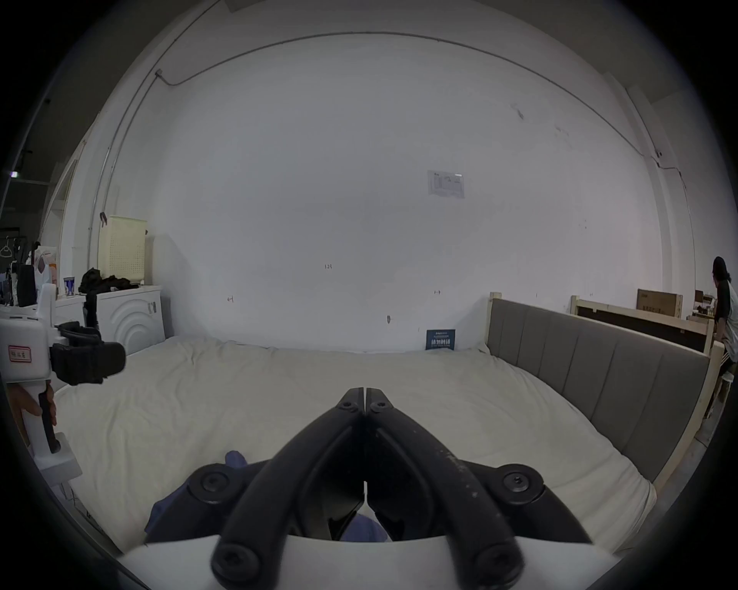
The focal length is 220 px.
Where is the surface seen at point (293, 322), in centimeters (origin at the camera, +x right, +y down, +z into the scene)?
(-43.3, 15.2, 120.1)

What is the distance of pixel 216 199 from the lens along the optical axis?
3.695 feet

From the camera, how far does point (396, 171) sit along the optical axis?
1.130m

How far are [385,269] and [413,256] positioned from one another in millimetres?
171

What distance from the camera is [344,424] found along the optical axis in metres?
0.076

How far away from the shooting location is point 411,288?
3.918ft

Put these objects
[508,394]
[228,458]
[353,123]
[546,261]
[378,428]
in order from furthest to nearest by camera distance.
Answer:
1. [546,261]
2. [353,123]
3. [508,394]
4. [228,458]
5. [378,428]

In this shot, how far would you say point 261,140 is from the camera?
108.2 centimetres

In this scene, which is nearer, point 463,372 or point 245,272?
point 463,372

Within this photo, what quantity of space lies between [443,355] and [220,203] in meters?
1.646

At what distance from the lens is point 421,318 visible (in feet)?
3.961

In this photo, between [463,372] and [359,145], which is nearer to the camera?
[463,372]

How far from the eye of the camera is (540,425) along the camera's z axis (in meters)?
0.421

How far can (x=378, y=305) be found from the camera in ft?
3.935

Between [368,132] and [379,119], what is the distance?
0.132m

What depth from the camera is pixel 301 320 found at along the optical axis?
1200 mm

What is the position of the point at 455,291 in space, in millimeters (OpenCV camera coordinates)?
(498, -23, 1196)

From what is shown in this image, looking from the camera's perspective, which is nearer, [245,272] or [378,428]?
[378,428]

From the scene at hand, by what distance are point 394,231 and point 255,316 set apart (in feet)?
3.131

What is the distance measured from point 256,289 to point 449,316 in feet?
3.753

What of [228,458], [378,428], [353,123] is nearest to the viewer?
[378,428]

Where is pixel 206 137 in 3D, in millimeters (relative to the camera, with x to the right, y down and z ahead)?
(-1253, -1218, 1061)

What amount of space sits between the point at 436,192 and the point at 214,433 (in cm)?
145.8
